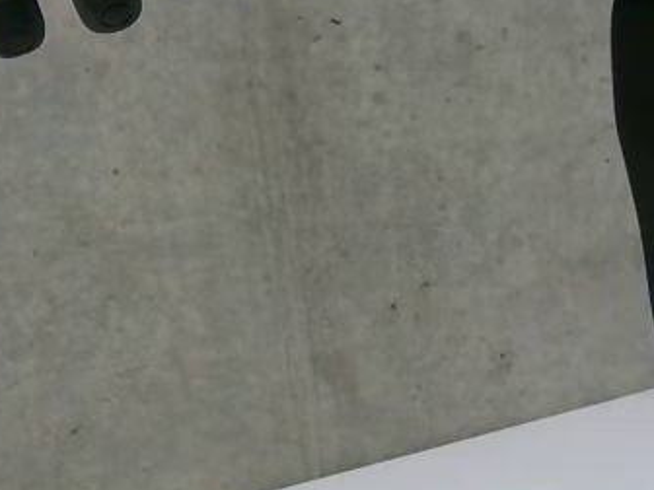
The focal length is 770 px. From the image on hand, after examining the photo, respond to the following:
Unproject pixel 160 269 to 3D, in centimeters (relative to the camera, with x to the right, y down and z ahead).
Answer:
(-14.6, 2.2, 67.6)

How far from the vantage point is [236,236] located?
27.28 inches

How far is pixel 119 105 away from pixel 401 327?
33.3 cm

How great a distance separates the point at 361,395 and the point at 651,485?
274 millimetres

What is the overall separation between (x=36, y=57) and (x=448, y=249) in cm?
41.0

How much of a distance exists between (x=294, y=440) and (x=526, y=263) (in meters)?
0.296

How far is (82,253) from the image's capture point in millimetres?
655

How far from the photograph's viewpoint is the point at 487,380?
30.84 inches

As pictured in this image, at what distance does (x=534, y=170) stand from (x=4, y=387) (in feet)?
1.763

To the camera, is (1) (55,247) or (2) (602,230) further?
(2) (602,230)

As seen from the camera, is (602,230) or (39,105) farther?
(602,230)

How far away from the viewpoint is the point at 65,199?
647 millimetres

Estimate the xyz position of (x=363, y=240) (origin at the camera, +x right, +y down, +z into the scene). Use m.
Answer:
(0.035, -0.004, 0.729)

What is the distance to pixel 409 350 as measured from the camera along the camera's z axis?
75.5 cm

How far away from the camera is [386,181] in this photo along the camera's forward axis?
28.73 inches

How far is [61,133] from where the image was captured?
0.641 meters

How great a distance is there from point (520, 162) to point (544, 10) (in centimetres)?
15.2

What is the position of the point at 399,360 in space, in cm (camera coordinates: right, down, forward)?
(7.2, 11.5, 75.2)

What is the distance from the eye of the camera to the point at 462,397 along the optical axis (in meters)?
0.777

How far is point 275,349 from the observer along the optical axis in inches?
28.10
